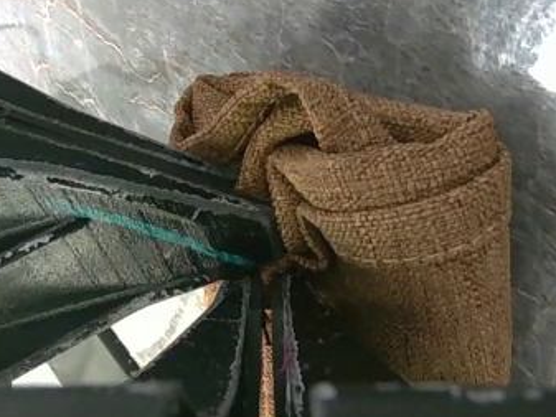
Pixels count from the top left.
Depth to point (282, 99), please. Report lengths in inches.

4.2 inches

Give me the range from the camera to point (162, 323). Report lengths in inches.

10.1 inches

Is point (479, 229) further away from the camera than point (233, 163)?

no

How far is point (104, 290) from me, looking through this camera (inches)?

4.8 inches

